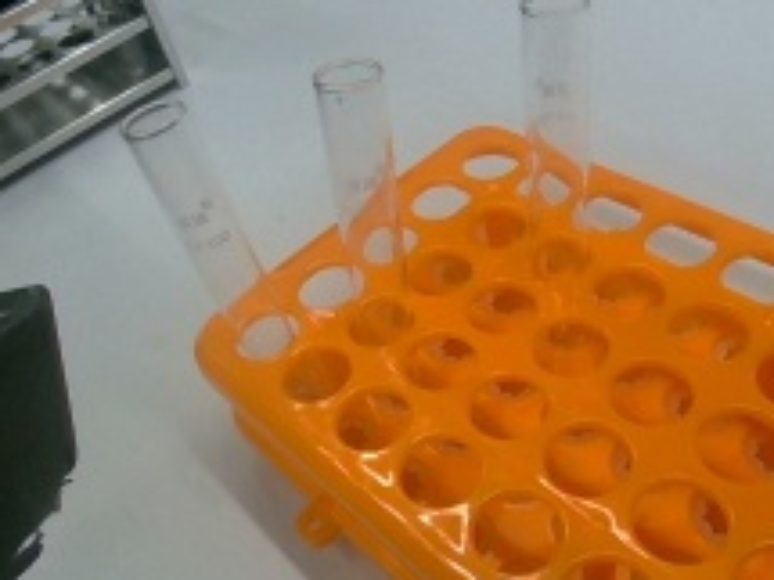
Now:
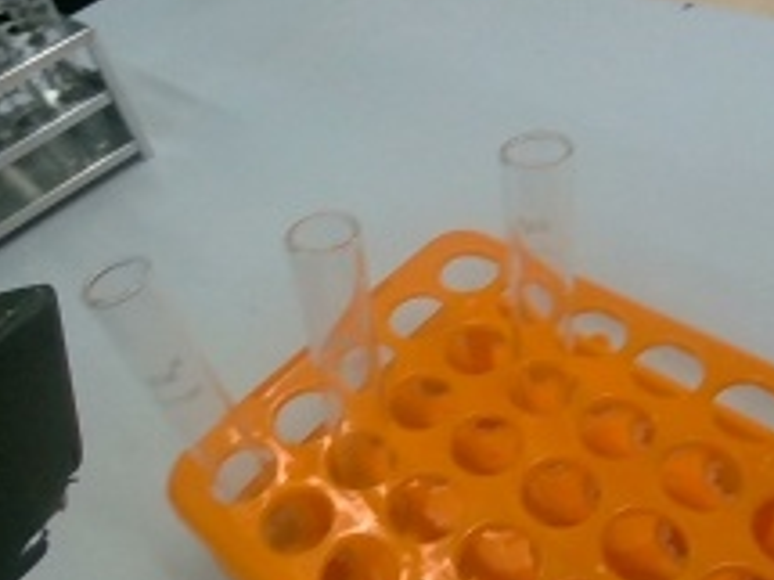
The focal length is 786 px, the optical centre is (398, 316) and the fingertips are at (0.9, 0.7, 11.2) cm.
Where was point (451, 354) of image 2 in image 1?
[471, 234]
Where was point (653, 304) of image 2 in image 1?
[668, 187]
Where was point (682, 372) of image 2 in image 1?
[695, 251]
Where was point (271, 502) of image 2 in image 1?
[295, 360]
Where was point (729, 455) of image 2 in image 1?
[736, 317]
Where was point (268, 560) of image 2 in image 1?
[289, 409]
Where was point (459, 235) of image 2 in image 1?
[482, 131]
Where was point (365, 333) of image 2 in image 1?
[390, 216]
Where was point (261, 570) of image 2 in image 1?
[282, 423]
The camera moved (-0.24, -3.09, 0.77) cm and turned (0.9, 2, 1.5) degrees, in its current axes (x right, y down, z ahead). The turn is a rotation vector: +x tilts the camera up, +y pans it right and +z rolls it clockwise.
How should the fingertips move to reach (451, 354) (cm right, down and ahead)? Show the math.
Match in image 1: (471, 234)
Lens distortion: small
Without the rotation = (471, 234) rotated by (-0.9, -2, -1.5) degrees = (441, 245)
Shift in y = 245 - 354 = -109 px
Pixels from centre = 245 - 316 = -71 px
Depth = (focal length * move down - pixels from centre * move ahead) / shift = (786 * (-3.09) - (-71) * 0.77) / (-109) = (-2428.74 - (-54.67)) / (-109) = -2374.07 / (-109) = 21.8 cm
Right of the camera = (x - centre x) * depth / focal length = (451 - 398) * 21.8 / 786 = 1.5 cm
Down from the camera = (y - centre y) * depth / focal length = (354 - 316) * 21.8 / 786 = 1.1 cm
Offset = (right, down, depth) - fingertips = (1.5, 1.1, 21.8) - (0.9, 0.7, 11.2) = (0.6, 0.4, 10.6) cm
Between the fingers? no
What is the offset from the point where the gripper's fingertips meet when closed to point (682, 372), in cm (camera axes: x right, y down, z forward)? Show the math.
Match in image 1: (695, 251)
Lens distortion: small
Without the rotation = (695, 251) rotated by (-0.9, -2, -1.5) degrees = (662, 257)
Shift in y = 257 - 372 = -115 px
Pixels from centre = 257 - 316 = -59 px
Depth = (focal length * move down - pixels from centre * move ahead) / shift = (786 * (-3.09) - (-59) * 0.77) / (-115) = (-2428.74 - (-45.43)) / (-115) = -2383.31 / (-115) = 20.7 cm
Right of the camera = (x - centre x) * depth / focal length = (682 - 398) * 20.7 / 786 = 7.5 cm
Down from the camera = (y - centre y) * depth / focal length = (372 - 316) * 20.7 / 786 = 1.5 cm
Offset = (right, down, depth) - fingertips = (7.5, 1.5, 20.7) - (0.9, 0.7, 11.2) = (6.6, 0.8, 9.5) cm
Between the fingers? no
